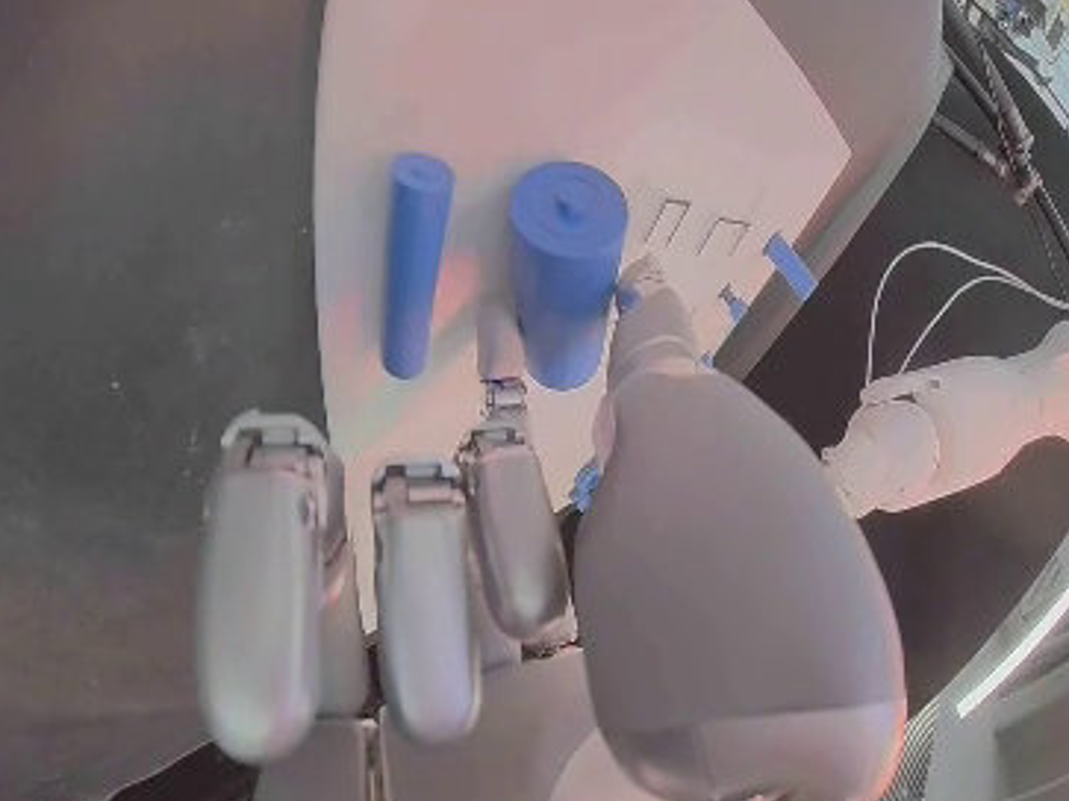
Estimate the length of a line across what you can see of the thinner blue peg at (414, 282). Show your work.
Actual span ≈ 4.8 cm
Edges: (409, 379), (422, 155)
Apparent span = √((422 − 409)² + (379 − 155)²) = 224 px
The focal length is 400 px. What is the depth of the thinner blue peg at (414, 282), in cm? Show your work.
Depth = focal length × actual span ÷ apparent span = 400 × 4.8 ÷ 224 = 8.6 cm
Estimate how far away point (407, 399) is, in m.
0.138
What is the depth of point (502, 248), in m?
0.119
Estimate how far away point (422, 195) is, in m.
0.074
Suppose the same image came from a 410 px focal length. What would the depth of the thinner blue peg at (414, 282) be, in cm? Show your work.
Depth = focal length × actual span ÷ apparent span = 410 × 4.8 ÷ 224 = 8.8 cm
